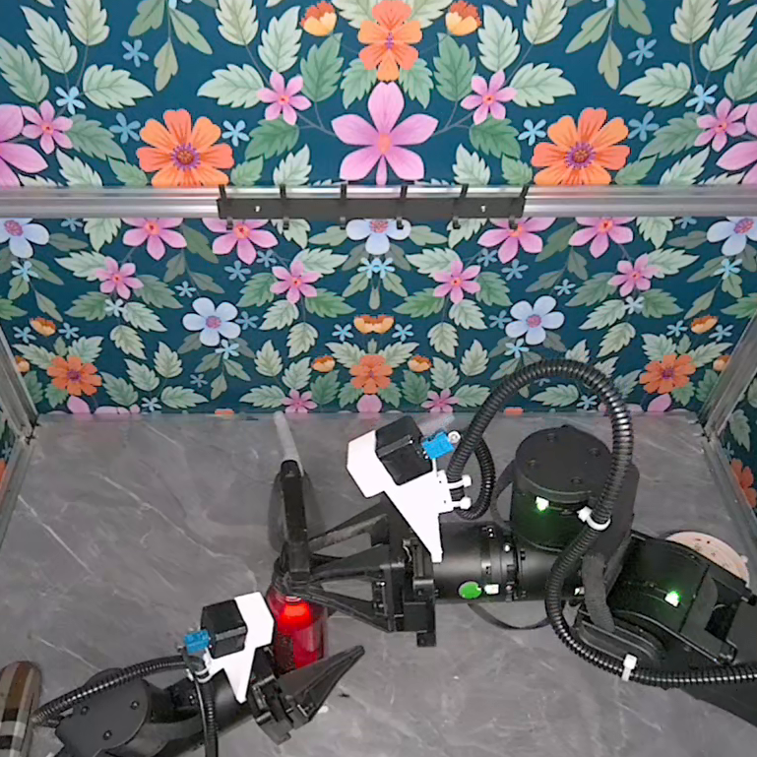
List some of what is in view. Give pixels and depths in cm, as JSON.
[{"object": "black hook rail", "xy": [282, 209], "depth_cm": 93.0}]
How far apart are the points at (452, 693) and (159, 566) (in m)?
0.451
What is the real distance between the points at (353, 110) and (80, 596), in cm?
73.7
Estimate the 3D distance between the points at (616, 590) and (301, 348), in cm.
79.4
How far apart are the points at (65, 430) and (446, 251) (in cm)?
69.4
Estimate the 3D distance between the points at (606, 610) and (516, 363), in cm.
80.1
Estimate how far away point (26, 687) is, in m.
0.896
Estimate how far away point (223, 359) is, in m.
1.178
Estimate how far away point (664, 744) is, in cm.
88.1
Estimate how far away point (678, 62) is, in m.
0.837
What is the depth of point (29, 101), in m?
0.864
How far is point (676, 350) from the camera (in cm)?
116.6
